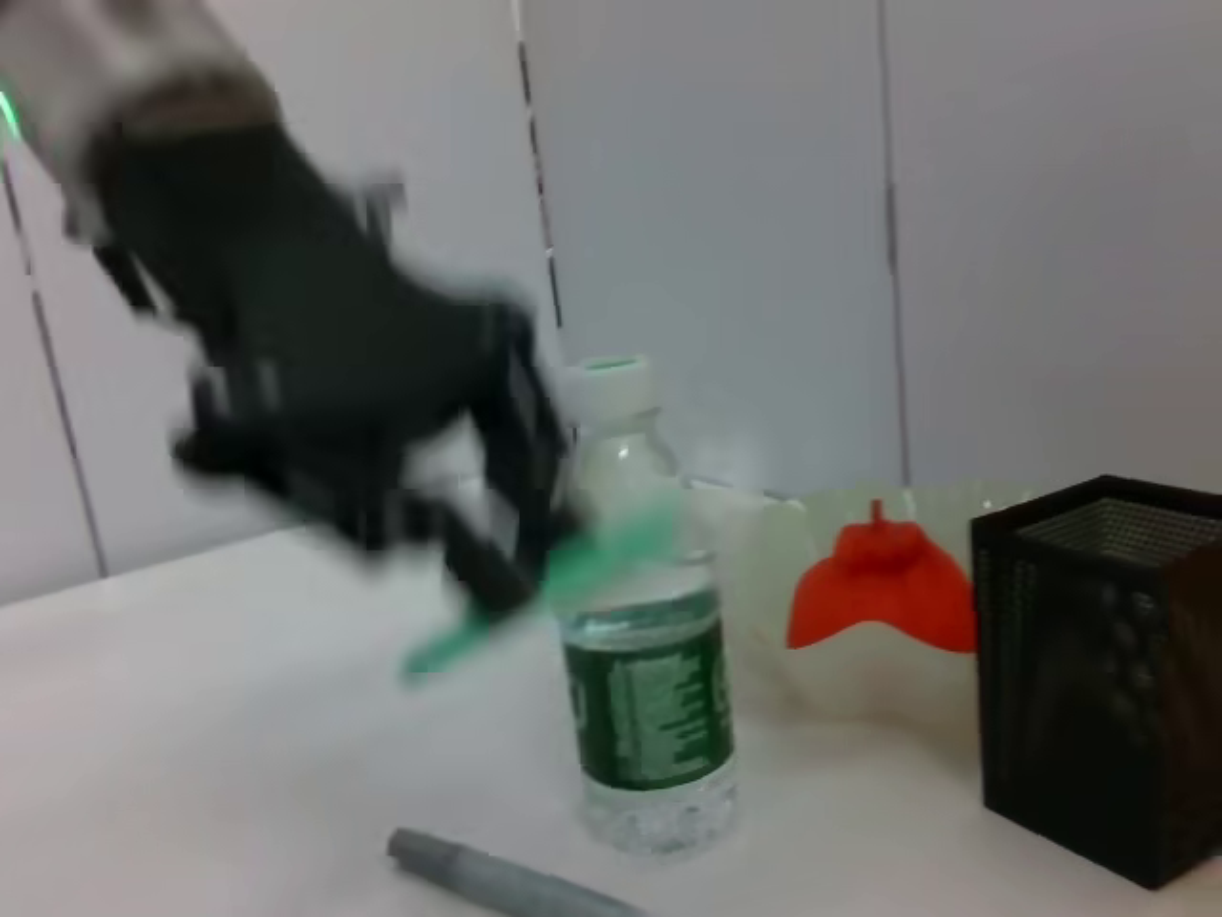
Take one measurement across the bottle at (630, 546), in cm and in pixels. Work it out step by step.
Real span: about 18.4 cm
Endpoints: (606, 362), (671, 852)
Span in the image = sqrt((671 - 606)^2 + (852 - 362)^2) = 494 px
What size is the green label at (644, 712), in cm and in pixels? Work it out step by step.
Real span: about 5.6 cm
Endpoints: (577, 722), (726, 700)
Span in the image = sqrt((726 - 577)^2 + (722 - 700)^2) = 151 px
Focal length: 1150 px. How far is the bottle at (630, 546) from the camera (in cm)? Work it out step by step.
Depth = focal length * real span / span in the image = 1150 * 18.4 / 494 = 42.8 cm
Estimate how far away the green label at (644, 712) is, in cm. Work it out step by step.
Depth = focal length * real span / span in the image = 1150 * 5.6 / 151 = 42.6 cm
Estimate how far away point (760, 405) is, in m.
0.84
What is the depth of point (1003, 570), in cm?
39.4
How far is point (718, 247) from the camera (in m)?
0.83
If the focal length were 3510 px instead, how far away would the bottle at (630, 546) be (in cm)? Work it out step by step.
Depth = focal length * real span / span in the image = 3510 * 18.4 / 494 = 130.7 cm
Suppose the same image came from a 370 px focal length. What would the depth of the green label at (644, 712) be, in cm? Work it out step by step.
Depth = focal length * real span / span in the image = 370 * 5.6 / 151 = 13.7 cm
